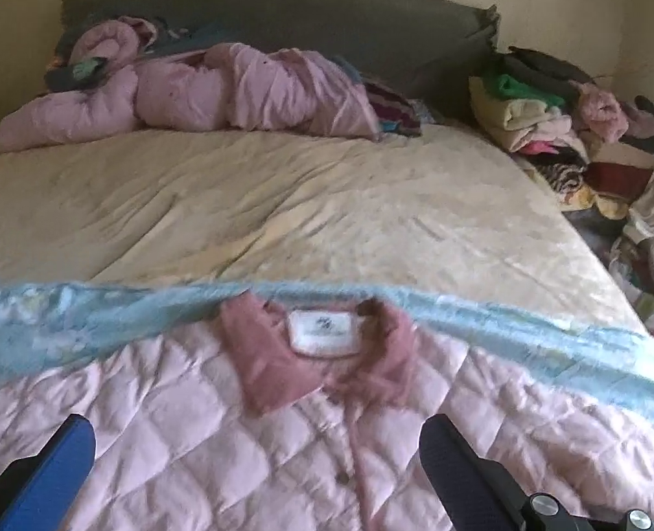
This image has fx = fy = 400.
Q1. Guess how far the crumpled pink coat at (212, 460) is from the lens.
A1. It's about 33.1 cm away.

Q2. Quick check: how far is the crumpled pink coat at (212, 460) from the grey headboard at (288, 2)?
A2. My estimate is 188.8 cm.

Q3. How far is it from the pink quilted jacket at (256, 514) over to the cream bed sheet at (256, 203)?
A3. My estimate is 63.9 cm.

